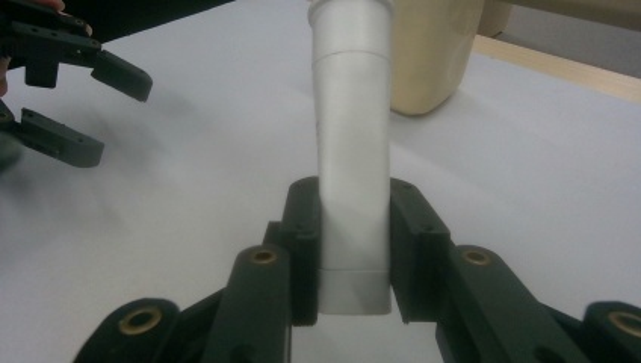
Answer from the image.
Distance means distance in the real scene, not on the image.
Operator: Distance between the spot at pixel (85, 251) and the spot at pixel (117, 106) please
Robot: The distance is about 174 millimeters.
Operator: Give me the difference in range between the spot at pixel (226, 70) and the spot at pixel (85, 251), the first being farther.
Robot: That's about 158 millimeters.
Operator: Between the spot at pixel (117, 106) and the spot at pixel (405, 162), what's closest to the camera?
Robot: Going with the spot at pixel (405, 162).
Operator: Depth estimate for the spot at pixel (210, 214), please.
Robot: The spot at pixel (210, 214) sits about 220 millimeters away.
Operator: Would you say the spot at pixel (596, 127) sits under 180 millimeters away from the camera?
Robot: No
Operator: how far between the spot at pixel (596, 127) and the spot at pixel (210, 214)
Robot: 304 millimeters
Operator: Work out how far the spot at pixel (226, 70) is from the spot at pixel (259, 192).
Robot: About 194 millimeters.
